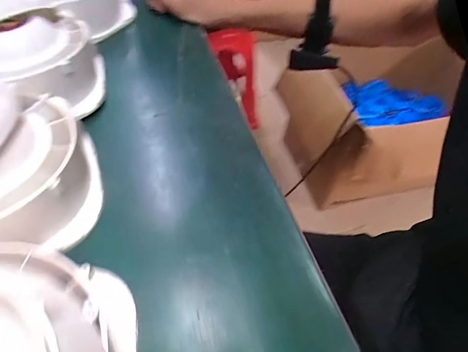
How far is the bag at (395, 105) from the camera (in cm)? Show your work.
Opposite edges: (343, 86), (448, 114)
Physical size ≈ 40.2 cm
Size in pixels = √((448 - 343)² + (114 - 86)²) = 109 px
Focal length ≈ 330 px
Depth = focal length × physical size / size in pixels = 330 × 40.2 / 109 = 121.7 cm
